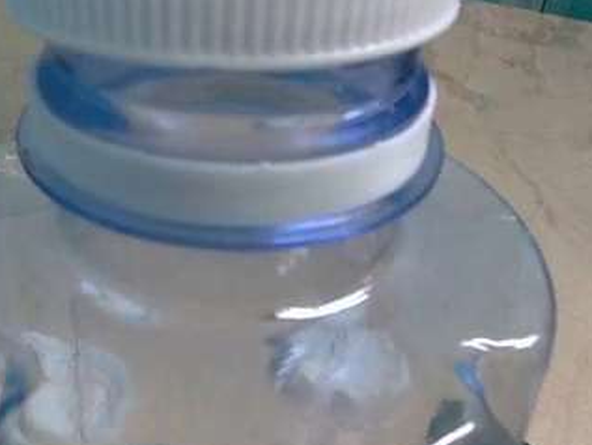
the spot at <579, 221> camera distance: 35.7 cm.
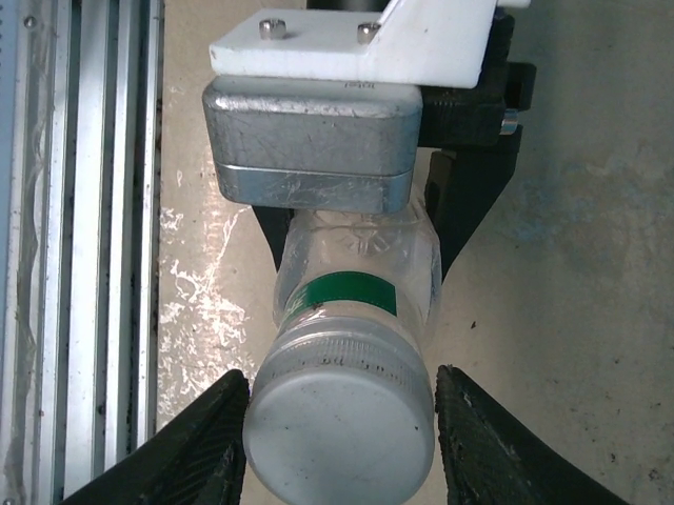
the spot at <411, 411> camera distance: 7.9 cm.
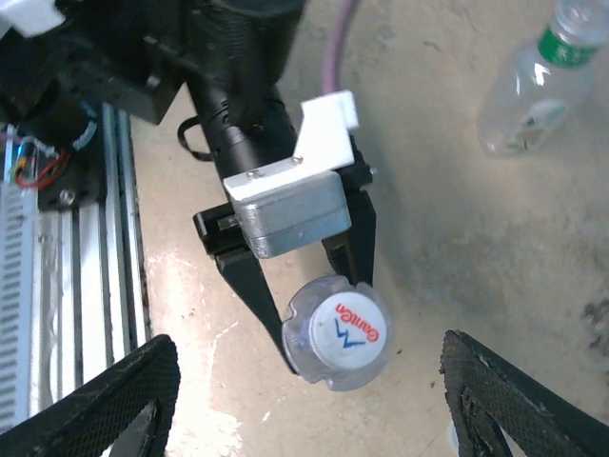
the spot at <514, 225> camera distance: 35.4 cm.
